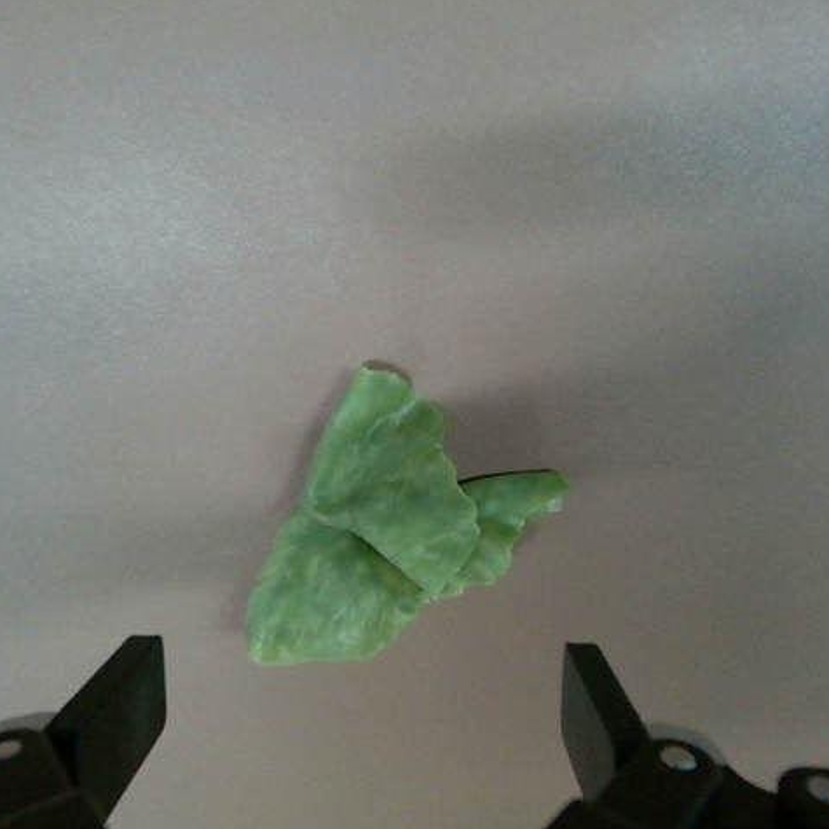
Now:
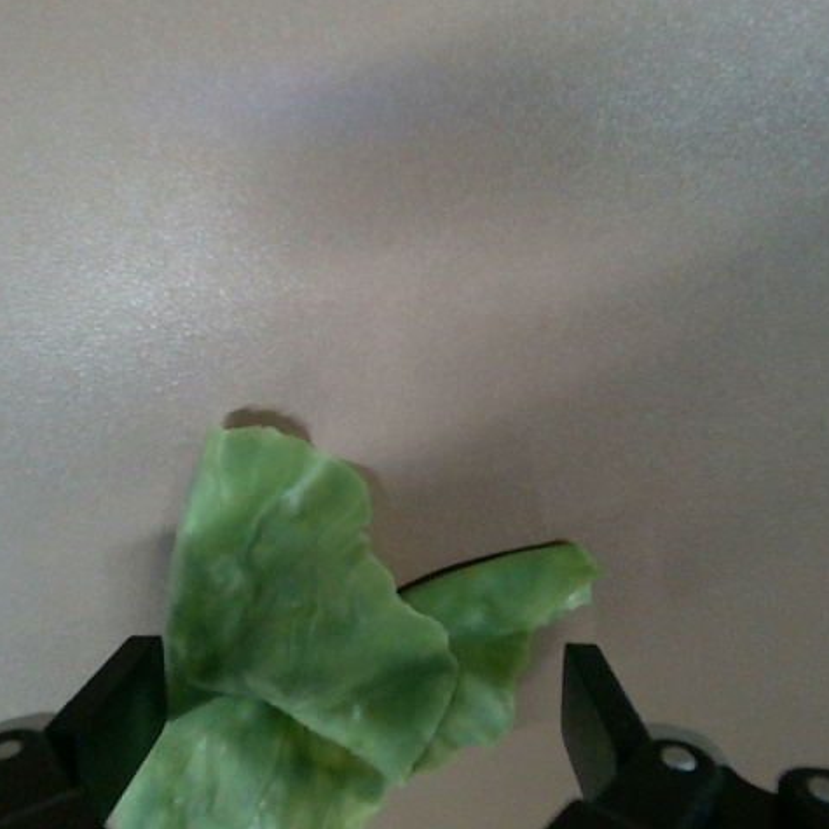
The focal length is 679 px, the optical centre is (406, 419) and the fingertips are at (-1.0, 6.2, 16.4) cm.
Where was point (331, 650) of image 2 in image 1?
[410, 508]
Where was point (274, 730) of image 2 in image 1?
[360, 558]
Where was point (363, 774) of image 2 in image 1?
[407, 595]
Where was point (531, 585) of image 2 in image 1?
[528, 491]
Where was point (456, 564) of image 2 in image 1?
[485, 475]
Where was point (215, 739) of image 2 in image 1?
[324, 557]
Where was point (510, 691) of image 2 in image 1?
[509, 549]
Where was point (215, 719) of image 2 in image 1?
[326, 546]
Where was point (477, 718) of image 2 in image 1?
[486, 563]
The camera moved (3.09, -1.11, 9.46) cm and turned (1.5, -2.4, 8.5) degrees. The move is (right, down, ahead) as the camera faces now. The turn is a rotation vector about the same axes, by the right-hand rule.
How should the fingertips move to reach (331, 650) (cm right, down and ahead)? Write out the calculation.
Same point in image 1: (410, 508)
Lens distortion: small
Corrected for the turn = (410, 508) rotated by (-1.5, 2.4, -8.5) degrees = (453, 523)
Disparity in y = 523 - 650 = -127 px
Pixels from centre = 523 - 419 = 104 px
Depth = (focal length × move down - pixels from centre × move ahead) / disparity = (679 × (-1.11) - 104 × 9.46) / (-127) = (-753.69 - 983.84) / (-127) = -1737.53 / (-127) = 13.7 cm
Right of the camera = (x - centre x) × depth / focal length = (331 - 406) × 13.7 / 679 = -1.5 cm
Down from the camera = (y - centre y) × depth / focal length = (650 - 419) × 13.7 / 679 = 4.7 cm
From the fingertips = (right, down, depth) - fingertips = (-1.5, 4.7, 13.7) - (-1.0, 6.2, 16.4) = (-0.5, -1.5, -2.7) cm
If I closed now, would that point be between the fingertips? maybe
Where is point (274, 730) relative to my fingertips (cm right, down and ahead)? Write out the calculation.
Same point in image 1: (360, 558)
Lens distortion: small
Corrected for the turn = (360, 558) rotated by (-1.5, 2.4, -8.5) degrees = (411, 580)
Disparity in y = 580 - 730 = -150 px
Pixels from centre = 580 - 419 = 161 px
Depth = (focal length × move down - pixels from centre × move ahead) / disparity = (679 × (-1.11) - 161 × 9.46) / (-150) = (-753.69 - 1523.06) / (-150) = -2276.75 / (-150) = 15.2 cm
Right of the camera = (x - centre x) × depth / focal length = (274 - 406) × 15.2 / 679 = -3.0 cm
Down from the camera = (y - centre y) × depth / focal length = (730 - 419) × 15.2 / 679 = 7.0 cm
From the fingertips = (right, down, depth) - fingertips = (-3.0, 7.0, 15.2) - (-1.0, 6.2, 16.4) = (-2.0, 0.8, -1.2) cm
If I closed now, would that point be between the fingertips? yes
